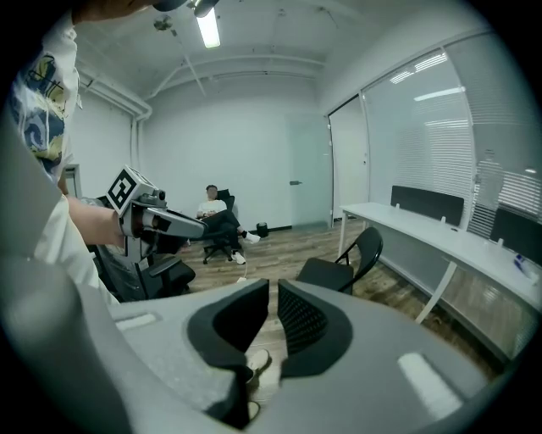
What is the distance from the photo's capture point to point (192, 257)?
1.893 metres

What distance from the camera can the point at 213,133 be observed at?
200.2 centimetres

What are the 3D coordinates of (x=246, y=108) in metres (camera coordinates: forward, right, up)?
(1.940, -0.476, 2.047)

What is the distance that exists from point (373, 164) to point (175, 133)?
342.4 centimetres

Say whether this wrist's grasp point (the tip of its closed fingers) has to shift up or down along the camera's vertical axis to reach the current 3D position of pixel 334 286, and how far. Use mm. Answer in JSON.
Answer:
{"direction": "down", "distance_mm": 410}

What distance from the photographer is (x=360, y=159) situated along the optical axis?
96.70 inches

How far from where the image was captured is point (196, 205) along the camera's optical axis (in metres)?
2.305

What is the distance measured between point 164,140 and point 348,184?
13.240ft

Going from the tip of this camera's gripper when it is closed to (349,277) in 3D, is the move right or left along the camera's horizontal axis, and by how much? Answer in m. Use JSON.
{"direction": "right", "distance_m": 0.567}

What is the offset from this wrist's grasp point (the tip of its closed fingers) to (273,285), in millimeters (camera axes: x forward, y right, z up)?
(1202, 26, -688)

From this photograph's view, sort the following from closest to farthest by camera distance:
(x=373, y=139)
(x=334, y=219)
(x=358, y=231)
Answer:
1. (x=373, y=139)
2. (x=358, y=231)
3. (x=334, y=219)

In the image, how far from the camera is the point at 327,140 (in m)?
2.122

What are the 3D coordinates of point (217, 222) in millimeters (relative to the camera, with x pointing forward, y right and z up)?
(1667, -755, -63)

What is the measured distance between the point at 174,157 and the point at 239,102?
164.1 centimetres

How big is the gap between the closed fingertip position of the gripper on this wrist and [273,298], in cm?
127.0

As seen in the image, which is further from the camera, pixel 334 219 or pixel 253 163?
pixel 334 219

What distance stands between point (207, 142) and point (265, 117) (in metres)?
1.175

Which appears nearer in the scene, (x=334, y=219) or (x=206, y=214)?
(x=206, y=214)

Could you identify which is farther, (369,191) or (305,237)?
(305,237)

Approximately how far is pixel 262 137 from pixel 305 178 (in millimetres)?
1093

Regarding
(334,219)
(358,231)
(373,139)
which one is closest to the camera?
(373,139)

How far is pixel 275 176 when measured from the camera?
232.9 cm

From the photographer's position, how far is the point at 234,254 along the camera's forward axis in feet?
5.785

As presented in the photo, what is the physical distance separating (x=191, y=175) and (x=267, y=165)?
1.468 metres

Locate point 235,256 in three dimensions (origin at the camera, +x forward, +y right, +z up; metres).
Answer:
(1.756, -0.536, -0.555)

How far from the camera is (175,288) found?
75.6cm

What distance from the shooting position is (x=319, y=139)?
83.12 inches
